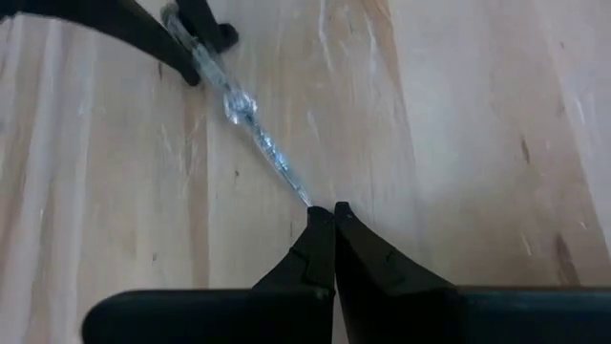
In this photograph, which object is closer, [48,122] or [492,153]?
[492,153]

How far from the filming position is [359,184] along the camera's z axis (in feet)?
0.358

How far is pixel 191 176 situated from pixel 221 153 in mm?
18

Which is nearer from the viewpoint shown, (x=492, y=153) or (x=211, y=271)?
(x=492, y=153)

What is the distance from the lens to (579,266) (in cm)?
8.3

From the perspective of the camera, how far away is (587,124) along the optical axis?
88 mm

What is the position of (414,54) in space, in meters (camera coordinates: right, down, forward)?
(0.039, -0.042, 0.112)

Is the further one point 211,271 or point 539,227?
point 211,271

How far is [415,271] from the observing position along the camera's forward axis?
63mm

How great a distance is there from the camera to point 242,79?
137 millimetres

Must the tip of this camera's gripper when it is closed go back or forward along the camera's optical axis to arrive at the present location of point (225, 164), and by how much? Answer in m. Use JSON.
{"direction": "forward", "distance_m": 0.023}

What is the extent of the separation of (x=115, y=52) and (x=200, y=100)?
0.074 meters

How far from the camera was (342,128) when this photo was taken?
116 millimetres

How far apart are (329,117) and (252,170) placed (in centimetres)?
3.8

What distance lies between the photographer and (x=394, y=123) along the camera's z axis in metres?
0.109

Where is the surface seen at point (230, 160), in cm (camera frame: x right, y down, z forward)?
(-3.2, -0.5, 13.2)

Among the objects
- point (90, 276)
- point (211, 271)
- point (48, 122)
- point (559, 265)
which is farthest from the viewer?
point (48, 122)

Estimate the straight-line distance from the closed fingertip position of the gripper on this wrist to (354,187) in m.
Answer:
0.015

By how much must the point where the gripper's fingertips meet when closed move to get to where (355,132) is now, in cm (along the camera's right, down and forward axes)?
(0.7, -3.3, 0.4)

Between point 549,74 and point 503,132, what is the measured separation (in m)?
0.022

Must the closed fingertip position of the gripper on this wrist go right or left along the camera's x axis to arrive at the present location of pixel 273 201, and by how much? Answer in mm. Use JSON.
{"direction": "left", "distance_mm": 24}

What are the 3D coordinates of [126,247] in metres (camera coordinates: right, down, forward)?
(-0.084, 0.035, 0.144)

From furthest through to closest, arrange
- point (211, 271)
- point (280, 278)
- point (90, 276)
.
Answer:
1. point (90, 276)
2. point (211, 271)
3. point (280, 278)

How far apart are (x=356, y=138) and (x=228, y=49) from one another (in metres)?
0.077

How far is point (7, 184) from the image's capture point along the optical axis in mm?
184

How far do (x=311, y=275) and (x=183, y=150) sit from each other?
0.103 metres

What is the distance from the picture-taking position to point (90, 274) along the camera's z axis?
0.149 metres
